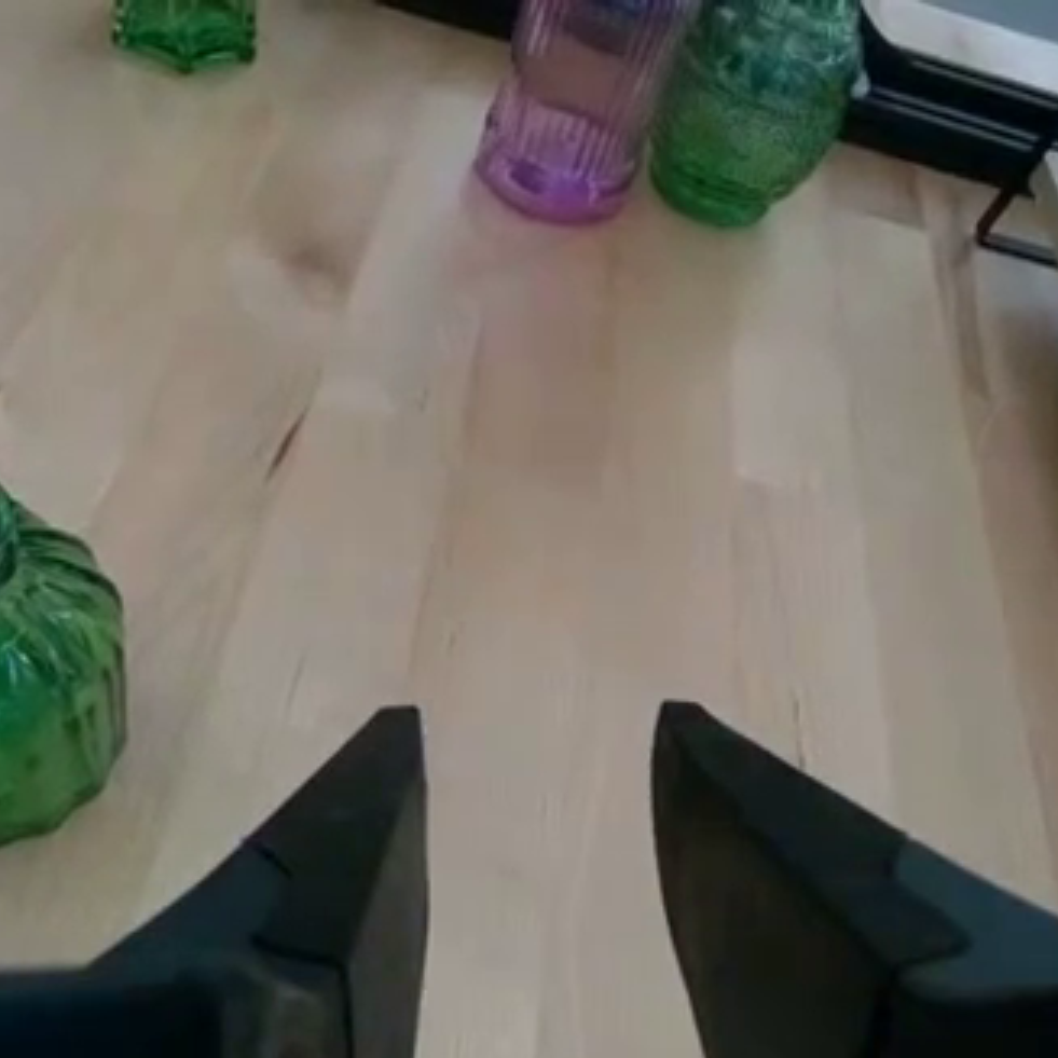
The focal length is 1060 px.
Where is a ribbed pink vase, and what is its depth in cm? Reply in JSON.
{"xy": [567, 124], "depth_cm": 39.5}
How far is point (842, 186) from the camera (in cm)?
48.2
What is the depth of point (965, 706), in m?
0.32
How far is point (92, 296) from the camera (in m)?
0.34
